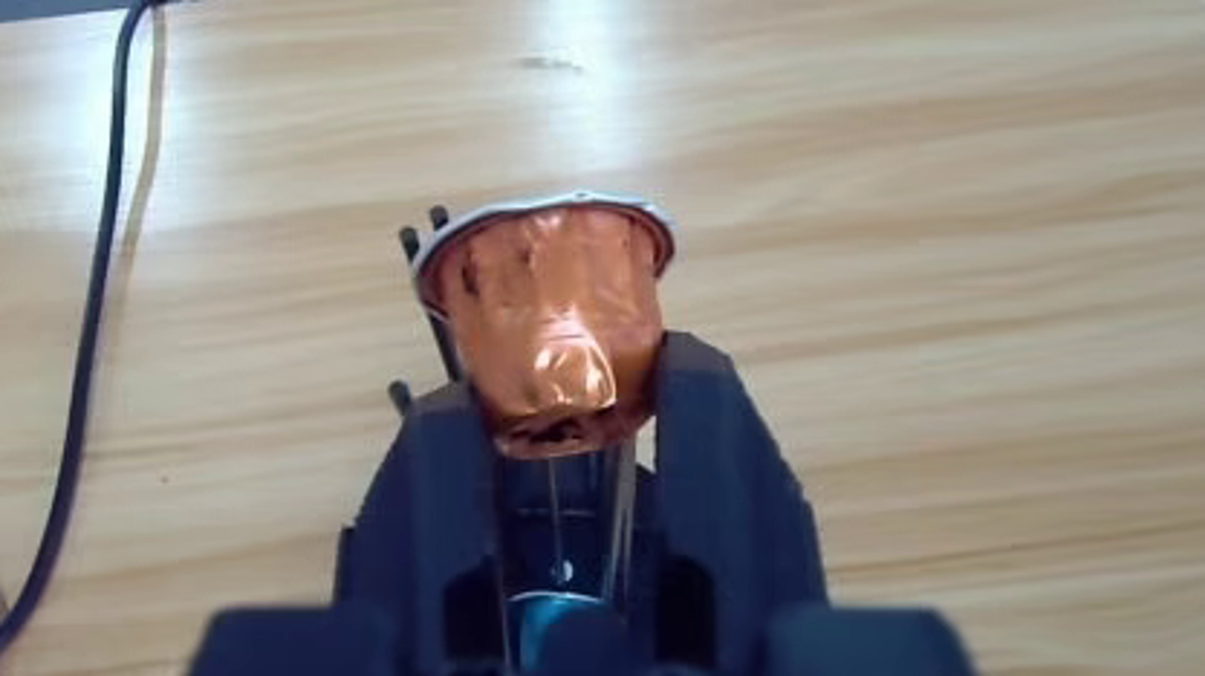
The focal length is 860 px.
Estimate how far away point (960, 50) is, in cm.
45.9
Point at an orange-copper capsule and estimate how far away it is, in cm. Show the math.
Position in the image: (538, 284)
Edges: (535, 203), (573, 451)
Apparent size = √((573 − 535)² + (451 − 203)²) = 251 px
True size ≈ 3.3 cm
Distance = focal length × true size ÷ apparent size = 860 × 3.3 ÷ 251 = 11.3 cm
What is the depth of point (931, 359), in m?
0.379
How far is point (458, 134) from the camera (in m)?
0.440
